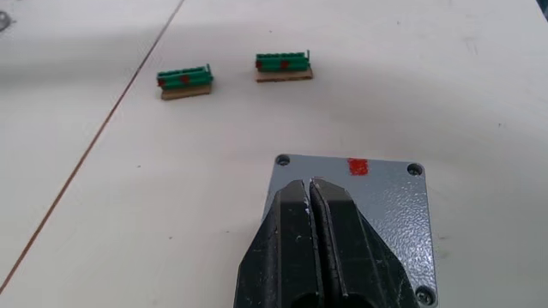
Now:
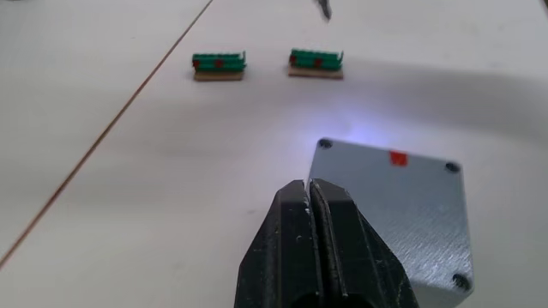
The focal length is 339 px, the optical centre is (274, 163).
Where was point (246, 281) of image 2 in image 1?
on the gripper
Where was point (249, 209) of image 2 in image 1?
[224, 230]
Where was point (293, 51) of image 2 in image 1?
[258, 56]
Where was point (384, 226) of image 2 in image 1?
hidden
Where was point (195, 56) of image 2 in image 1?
[160, 75]
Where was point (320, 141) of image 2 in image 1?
[278, 158]
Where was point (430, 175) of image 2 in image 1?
[391, 181]
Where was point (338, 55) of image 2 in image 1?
[304, 54]
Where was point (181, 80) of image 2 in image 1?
[149, 101]
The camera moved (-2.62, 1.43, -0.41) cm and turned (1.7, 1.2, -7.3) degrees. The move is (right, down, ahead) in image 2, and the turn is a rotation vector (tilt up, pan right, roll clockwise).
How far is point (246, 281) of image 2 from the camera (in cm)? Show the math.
In image 1: it moves with the camera, so can't triangulate
Estimated depth ≈ 6.2 cm
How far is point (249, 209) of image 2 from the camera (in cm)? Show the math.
In image 1: (224, 230)
Lens distortion: small
Without the rotation = (224, 230) rotated by (-1.7, -1.2, 7.3) degrees = (208, 233)
Parallax in x = 208 − 249 = -41 px
Pixels from centre = 208 − 274 = -66 px
Depth = (focal length × move right − pixels from centre × move ahead) ÷ parallax = (339 × (-2.62) − (-66) × (-0.41)) ÷ (-41) = (-888.18 − 27.06) ÷ (-41) = -915.24 ÷ (-41) = 22.3 cm
